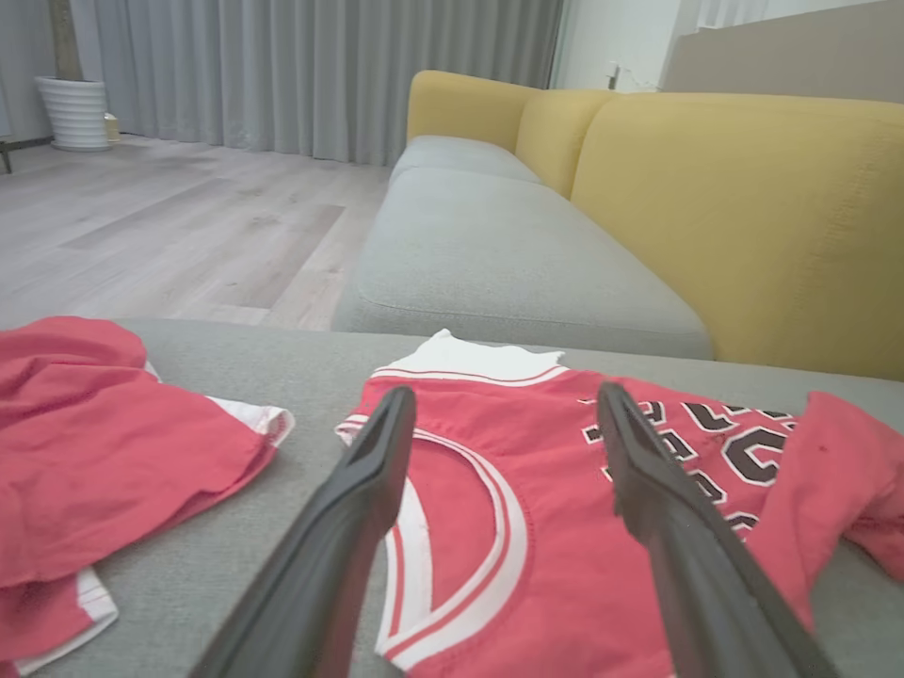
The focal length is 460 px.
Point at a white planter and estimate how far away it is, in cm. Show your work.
Position in the image: (74, 113)
Opposite edges: (49, 119), (107, 104)
Span in the image = √((107 − 49)² + (119 − 104)²) = 60 px
True span ≈ 30.0 cm
Depth = focal length × true span ÷ span in the image = 460 × 30.0 ÷ 60 = 230.0 cm
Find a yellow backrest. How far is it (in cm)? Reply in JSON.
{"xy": [785, 217], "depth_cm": 63.2}
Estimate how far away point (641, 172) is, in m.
1.073
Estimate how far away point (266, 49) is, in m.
3.010
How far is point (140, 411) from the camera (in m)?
0.265
